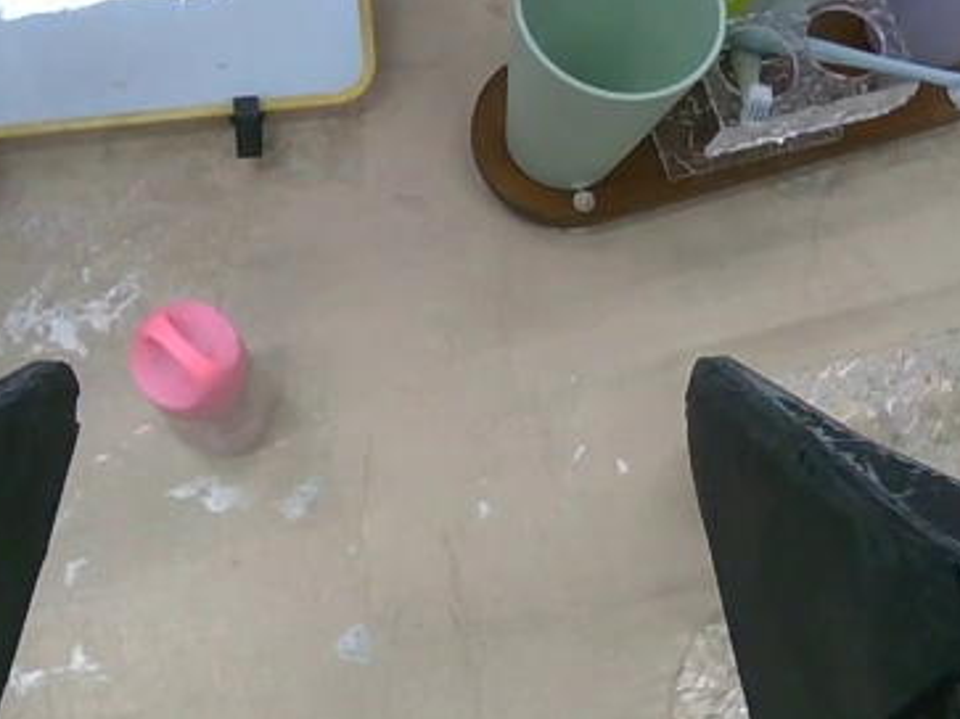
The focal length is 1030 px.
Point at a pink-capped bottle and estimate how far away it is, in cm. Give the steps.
Position in the image: (186, 358)
Edges: (155, 403), (248, 357)
Size in pixels = √((248 - 155)² + (403 - 357)²) = 104 px
True size ≈ 3.7 cm
Depth = focal length · true size / size in pixels = 1030 · 3.7 / 104 = 36.6 cm
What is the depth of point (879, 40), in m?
0.48
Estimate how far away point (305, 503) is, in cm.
48.8
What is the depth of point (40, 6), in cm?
50.7
